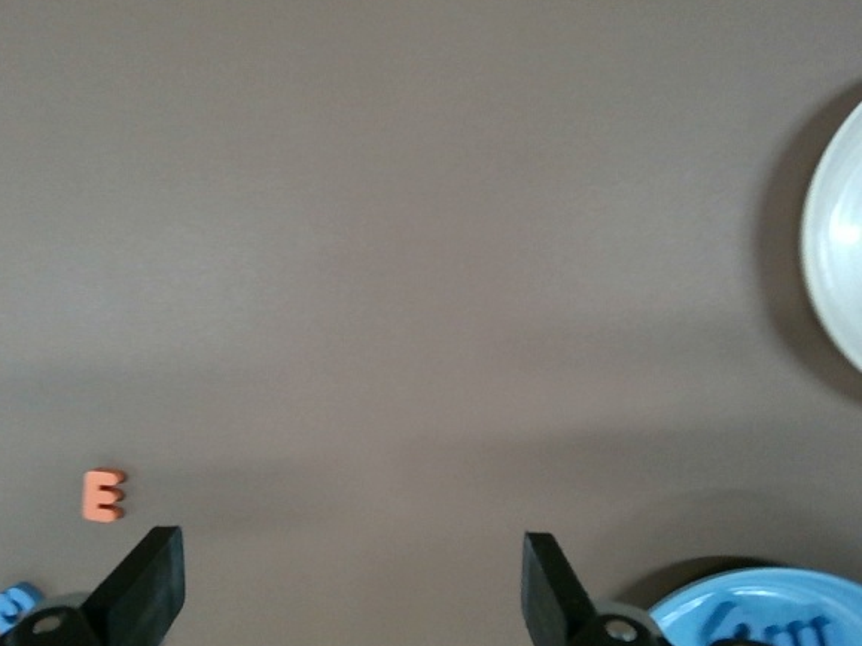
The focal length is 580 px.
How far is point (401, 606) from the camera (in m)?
0.354
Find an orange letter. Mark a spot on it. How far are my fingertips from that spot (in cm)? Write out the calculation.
Where the fingertips would meet: at (354, 559), depth ≈ 16.4 cm
Orange letter: at (99, 494), depth ≈ 35.7 cm
Forward = object depth - fingertip depth = 35.7 - 16.4 = 19.3 cm
Right of the fingertips ≈ -17.1 cm
Down from the fingertips ≈ 3.3 cm
Distance = √(forward² + right² + down²) = √(19.3² + (-17.1)² + 3.3²) = 26.0 cm
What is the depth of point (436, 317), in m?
0.342
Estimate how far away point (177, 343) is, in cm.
35.5
